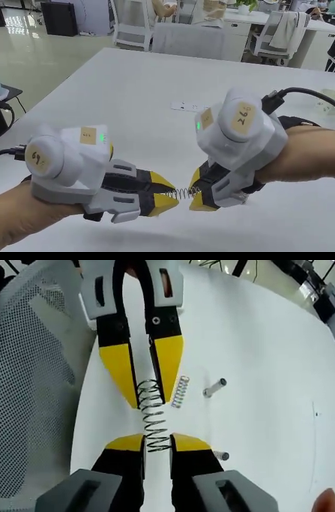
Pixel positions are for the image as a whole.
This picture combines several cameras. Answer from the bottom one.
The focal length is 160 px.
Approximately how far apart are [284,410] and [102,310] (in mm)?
378

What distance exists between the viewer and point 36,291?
0.14 metres

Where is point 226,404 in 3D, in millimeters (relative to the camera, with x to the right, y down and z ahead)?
(103, 34, 264)

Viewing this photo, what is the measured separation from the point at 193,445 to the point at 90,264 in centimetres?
14.7

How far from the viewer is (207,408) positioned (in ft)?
0.84

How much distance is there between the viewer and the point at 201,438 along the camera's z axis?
0.779 feet

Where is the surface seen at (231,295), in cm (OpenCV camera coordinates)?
(19.4, -25.2, 38.0)

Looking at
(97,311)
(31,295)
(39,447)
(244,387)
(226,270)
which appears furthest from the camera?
(226,270)

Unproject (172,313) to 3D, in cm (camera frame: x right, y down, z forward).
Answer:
(0.5, -5.2, 10.6)

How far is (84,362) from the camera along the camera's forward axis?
28.1cm

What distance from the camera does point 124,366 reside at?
0.10 metres

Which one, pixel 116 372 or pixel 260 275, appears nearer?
pixel 116 372

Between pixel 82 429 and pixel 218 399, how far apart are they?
0.23 metres

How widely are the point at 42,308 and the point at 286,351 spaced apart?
1.819ft

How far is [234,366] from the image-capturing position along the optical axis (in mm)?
294

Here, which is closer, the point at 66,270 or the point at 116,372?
the point at 116,372

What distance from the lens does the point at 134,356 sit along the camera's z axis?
26.4cm

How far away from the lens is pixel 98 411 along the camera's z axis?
223 millimetres

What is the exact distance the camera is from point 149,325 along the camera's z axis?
0.349 ft

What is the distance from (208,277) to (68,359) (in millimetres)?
445

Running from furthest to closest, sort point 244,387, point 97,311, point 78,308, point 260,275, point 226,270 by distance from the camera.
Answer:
point 260,275, point 226,270, point 244,387, point 78,308, point 97,311

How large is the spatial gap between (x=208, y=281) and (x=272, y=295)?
0.31 m
